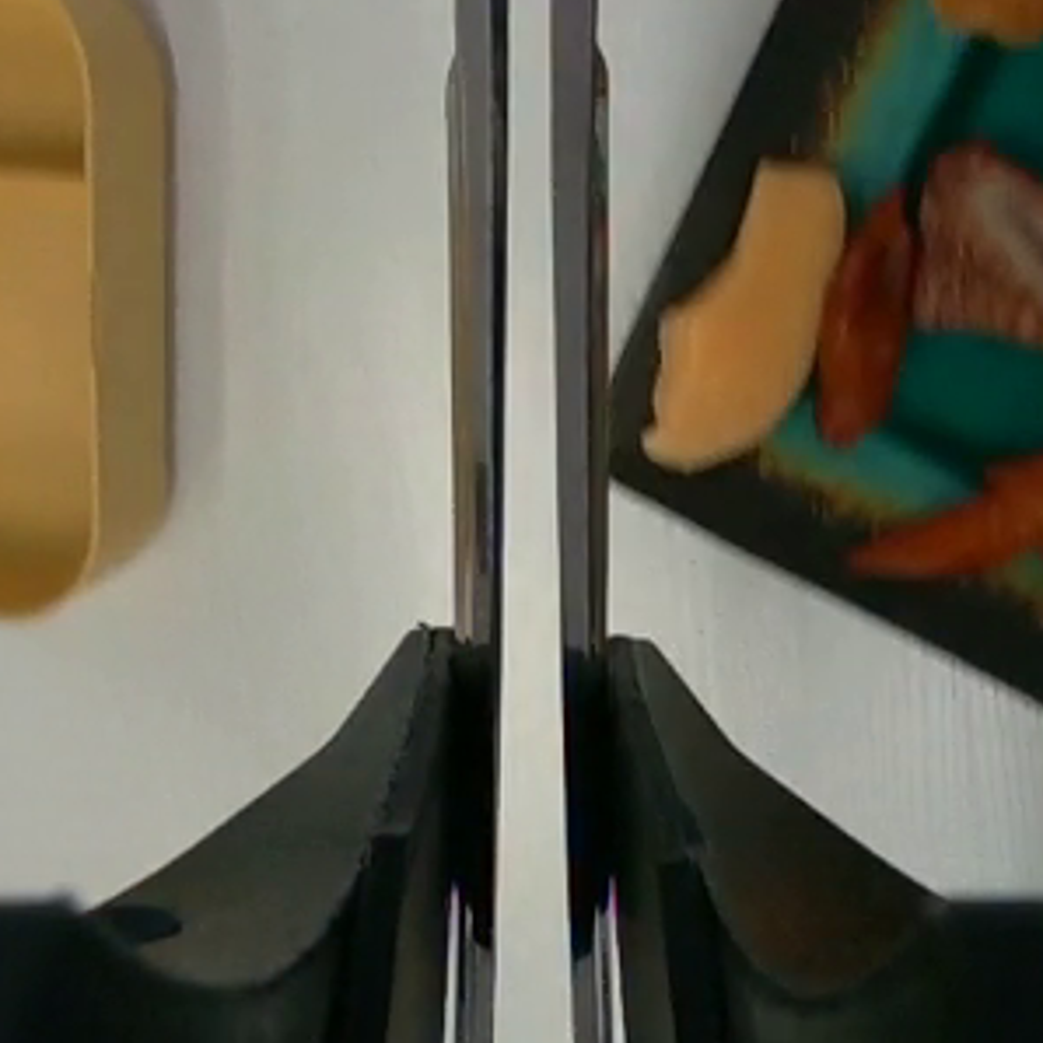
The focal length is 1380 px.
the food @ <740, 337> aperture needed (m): 0.034
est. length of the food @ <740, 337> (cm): 7.5
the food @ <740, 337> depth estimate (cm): 33.4
